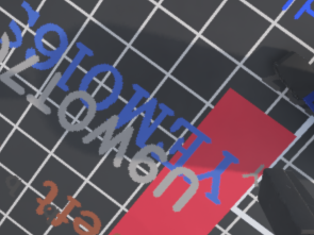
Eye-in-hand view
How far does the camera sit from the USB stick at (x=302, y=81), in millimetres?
I'd estimate 214 millimetres.
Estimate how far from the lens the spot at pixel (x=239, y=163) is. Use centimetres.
23.9 centimetres or so.
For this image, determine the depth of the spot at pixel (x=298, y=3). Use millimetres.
Depth: 213 millimetres.
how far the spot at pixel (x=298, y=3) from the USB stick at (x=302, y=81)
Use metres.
Looks like 0.042 metres.
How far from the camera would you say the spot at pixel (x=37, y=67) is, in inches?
It's roughly 9.1 inches from the lens.
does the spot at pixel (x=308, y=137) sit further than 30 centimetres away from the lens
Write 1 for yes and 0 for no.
0
